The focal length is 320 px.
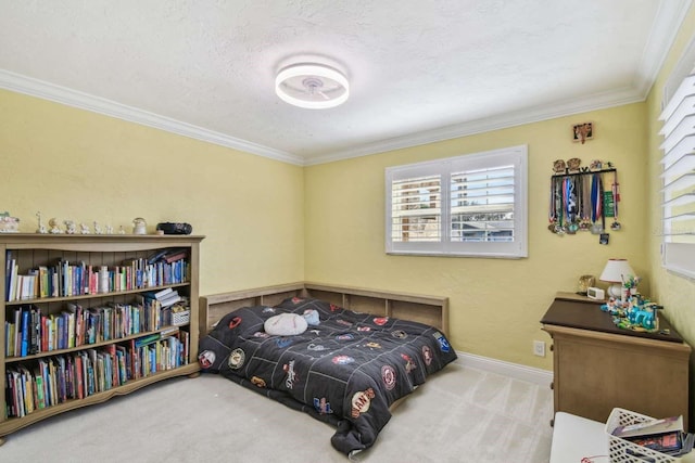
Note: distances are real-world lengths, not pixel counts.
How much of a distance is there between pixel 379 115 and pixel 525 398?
2636 mm

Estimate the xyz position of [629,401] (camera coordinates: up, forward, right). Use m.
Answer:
(-0.81, 1.53, 1.33)

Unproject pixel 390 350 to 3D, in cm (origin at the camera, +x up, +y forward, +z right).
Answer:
(-97, 262, 35)

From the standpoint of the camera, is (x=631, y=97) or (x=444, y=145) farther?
(x=444, y=145)

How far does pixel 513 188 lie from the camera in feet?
9.54

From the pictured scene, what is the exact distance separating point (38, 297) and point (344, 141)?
2.98m

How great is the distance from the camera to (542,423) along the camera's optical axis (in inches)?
85.7

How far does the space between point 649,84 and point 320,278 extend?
143 inches

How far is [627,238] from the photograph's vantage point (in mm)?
2436

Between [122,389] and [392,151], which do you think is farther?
[392,151]

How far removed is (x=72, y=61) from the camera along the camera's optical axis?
2053mm

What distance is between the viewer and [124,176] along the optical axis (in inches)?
111

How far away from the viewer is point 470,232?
3139 mm

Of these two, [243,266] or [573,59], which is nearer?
[573,59]

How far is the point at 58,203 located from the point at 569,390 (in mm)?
3599

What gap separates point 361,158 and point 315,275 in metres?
1.68

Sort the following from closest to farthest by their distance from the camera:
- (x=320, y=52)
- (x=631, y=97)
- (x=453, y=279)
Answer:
(x=320, y=52) < (x=631, y=97) < (x=453, y=279)

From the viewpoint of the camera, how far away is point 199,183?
336cm

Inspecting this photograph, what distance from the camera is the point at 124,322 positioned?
8.38ft

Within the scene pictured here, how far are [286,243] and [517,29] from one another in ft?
10.9

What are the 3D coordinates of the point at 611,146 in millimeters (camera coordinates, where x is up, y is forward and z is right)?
(654, 2496, 2041)

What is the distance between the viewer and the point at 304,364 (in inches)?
95.6

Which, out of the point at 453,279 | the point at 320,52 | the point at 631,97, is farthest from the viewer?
the point at 453,279
